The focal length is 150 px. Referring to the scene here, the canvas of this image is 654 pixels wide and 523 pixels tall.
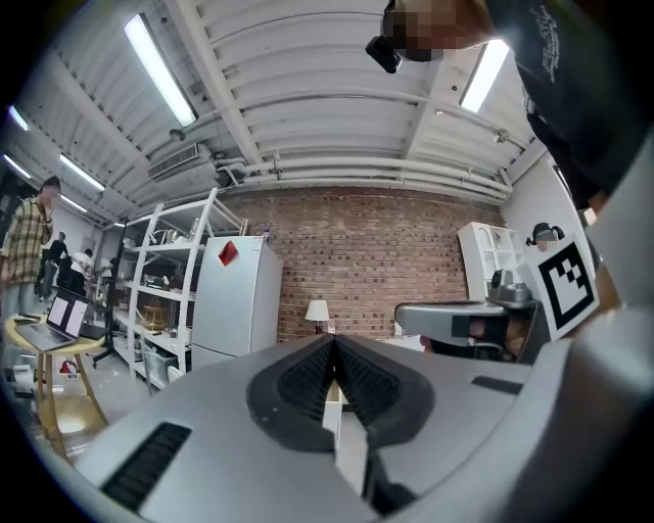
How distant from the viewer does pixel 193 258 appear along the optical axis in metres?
0.970

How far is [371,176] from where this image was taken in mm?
1725

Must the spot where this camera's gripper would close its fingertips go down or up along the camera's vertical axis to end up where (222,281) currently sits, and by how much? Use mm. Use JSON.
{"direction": "down", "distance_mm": 98}

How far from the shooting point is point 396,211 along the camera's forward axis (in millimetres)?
1744

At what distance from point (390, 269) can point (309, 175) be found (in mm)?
1403

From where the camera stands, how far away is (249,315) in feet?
2.916

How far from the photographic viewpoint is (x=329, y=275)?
1.555m

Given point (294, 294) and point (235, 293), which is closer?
point (235, 293)

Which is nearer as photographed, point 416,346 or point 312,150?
point 416,346

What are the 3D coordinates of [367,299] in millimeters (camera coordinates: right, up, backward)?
(372, -393, -1469)

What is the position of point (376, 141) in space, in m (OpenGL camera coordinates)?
(0.576, 1.460, -1.574)

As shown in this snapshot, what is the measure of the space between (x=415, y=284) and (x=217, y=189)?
2164mm

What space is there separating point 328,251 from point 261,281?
795 millimetres

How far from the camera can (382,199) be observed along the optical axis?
1.802 meters

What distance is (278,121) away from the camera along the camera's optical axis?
1317mm

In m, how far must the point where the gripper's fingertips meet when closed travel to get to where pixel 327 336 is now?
0.011

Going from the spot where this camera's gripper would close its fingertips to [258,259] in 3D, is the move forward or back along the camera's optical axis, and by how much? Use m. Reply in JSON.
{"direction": "forward", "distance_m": 0.883}

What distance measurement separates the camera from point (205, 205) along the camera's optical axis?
3.595 feet

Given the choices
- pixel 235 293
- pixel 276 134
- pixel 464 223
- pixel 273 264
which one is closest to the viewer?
pixel 235 293

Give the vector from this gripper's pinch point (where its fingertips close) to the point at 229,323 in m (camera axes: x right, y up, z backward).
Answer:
(-0.669, -0.365, -0.761)

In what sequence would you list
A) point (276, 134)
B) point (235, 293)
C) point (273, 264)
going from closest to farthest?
point (235, 293)
point (273, 264)
point (276, 134)

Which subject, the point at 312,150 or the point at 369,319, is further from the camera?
the point at 312,150

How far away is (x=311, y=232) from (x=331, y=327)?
1.022 metres

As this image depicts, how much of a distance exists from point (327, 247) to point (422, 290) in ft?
3.656

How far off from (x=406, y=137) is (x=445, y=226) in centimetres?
120.2

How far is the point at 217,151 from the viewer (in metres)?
1.578

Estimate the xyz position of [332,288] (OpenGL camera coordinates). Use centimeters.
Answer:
(3.0, -28.5, -151.5)
